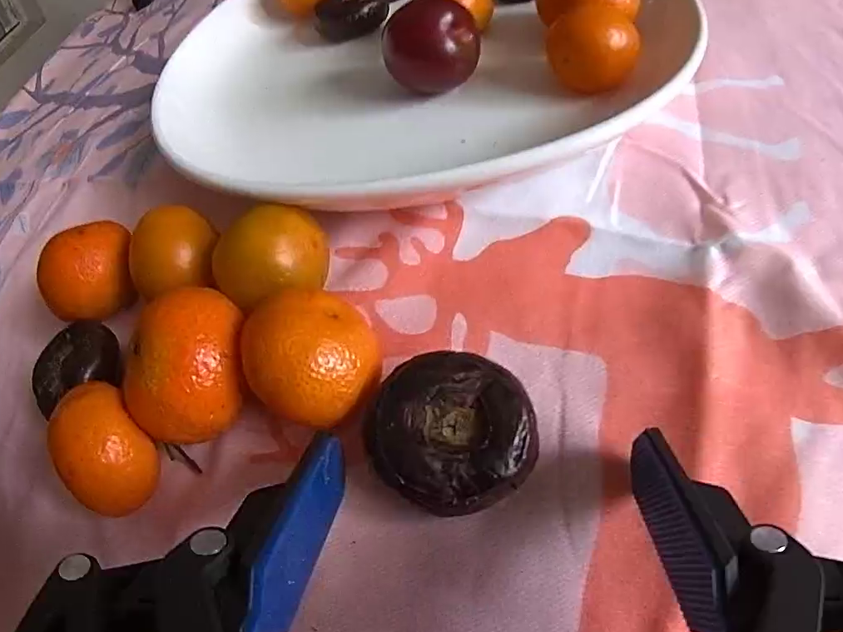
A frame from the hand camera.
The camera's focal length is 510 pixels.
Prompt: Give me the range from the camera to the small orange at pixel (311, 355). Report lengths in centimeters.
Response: Roughly 11.5 cm

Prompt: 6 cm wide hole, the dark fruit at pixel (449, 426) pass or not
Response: Yes

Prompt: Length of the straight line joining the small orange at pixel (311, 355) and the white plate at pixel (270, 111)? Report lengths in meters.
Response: Roughly 0.149 m

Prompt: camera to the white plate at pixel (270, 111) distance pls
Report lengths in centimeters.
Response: Roughly 20.6 cm

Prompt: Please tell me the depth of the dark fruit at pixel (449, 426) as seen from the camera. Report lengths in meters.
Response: Roughly 0.114 m

